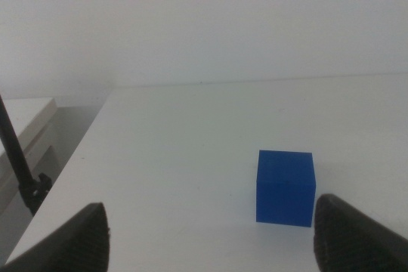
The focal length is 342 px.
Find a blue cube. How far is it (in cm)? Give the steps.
Pixel: (285, 187)
Edges: (282, 224), (289, 151)
Size in the image = √((289 - 282)² + (224 - 151)²) = 73 px
Physical size ≈ 7.0 cm
Distance from the camera = focal length · physical size / size in the image = 342 · 7.0 / 73 = 32.8 cm
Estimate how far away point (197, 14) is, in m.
0.574
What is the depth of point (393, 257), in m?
0.077
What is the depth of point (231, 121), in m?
0.513
